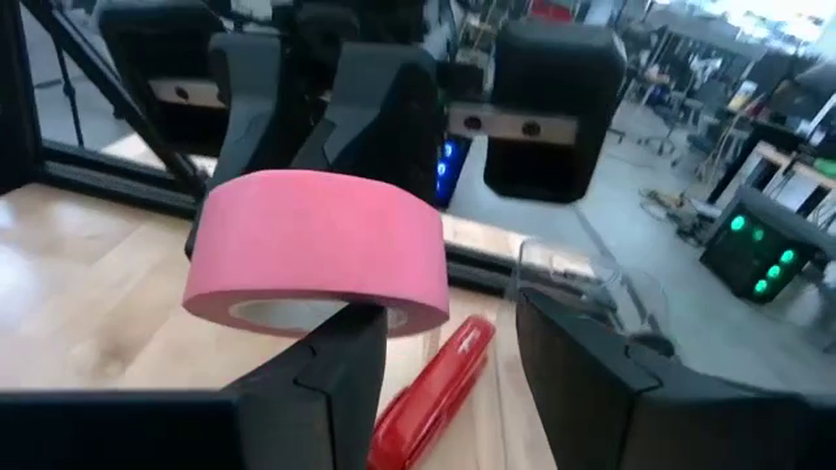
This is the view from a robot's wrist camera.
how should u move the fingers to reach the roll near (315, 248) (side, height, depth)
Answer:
Left: 3.0 cm; up: 2.5 cm; back: 2.2 cm.
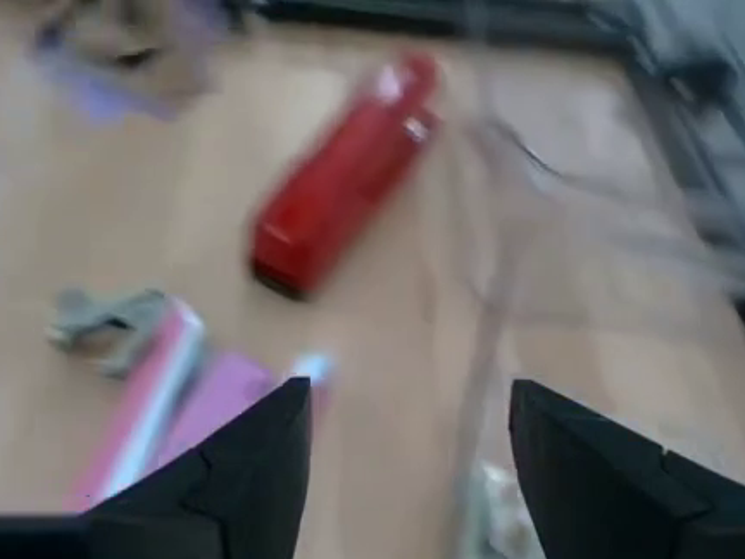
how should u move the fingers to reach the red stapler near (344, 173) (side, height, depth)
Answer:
Left: 2.1 cm; up: 2.0 cm; forward: 19.5 cm.
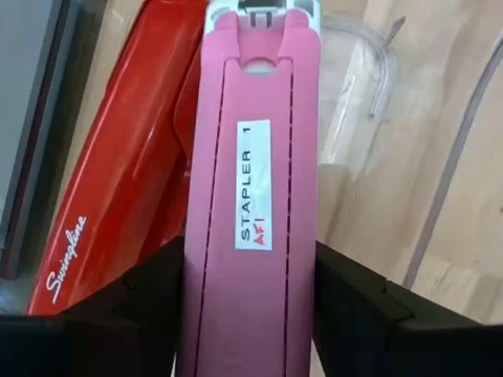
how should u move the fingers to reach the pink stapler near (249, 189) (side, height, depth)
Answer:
Right: 0.0 cm; up: 2.7 cm; back: 1.6 cm.
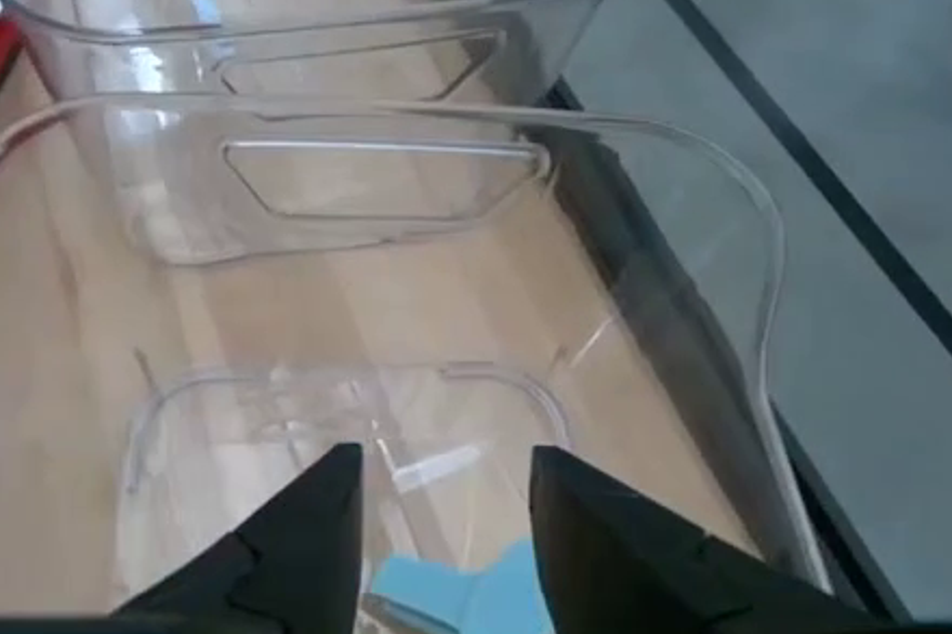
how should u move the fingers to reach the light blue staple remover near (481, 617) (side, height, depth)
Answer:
Right: 1.2 cm; down: 6.1 cm; forward: 3.8 cm.
